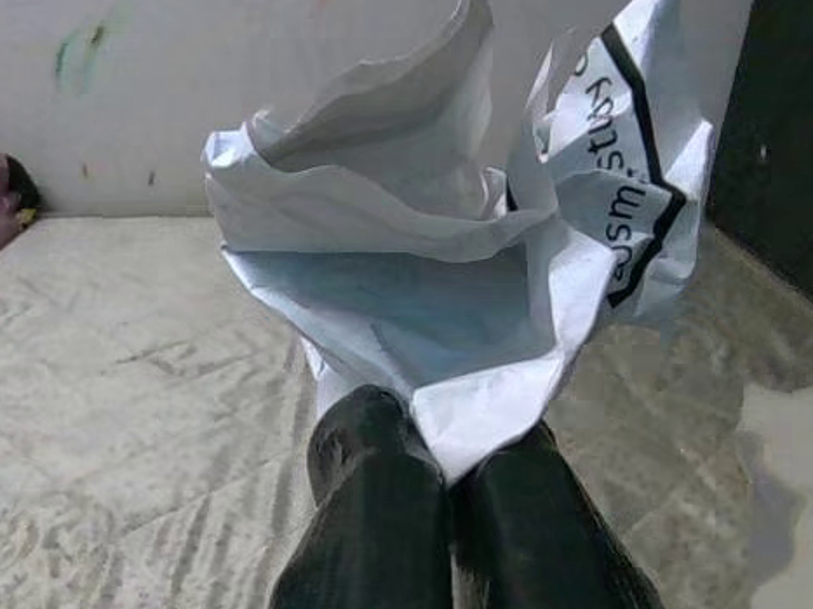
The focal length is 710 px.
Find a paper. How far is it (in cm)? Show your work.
Pixel: (383, 218)
Edges: (298, 328), (692, 95)
Size in pixels = √((692 - 298)² + (328 - 95)²) = 458 px
Physical size ≈ 6.6 cm
Distance = focal length · physical size / size in pixels = 710 · 6.6 / 458 = 10.2 cm
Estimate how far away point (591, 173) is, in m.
0.103
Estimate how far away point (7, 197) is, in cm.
121.1
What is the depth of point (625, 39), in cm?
9.7
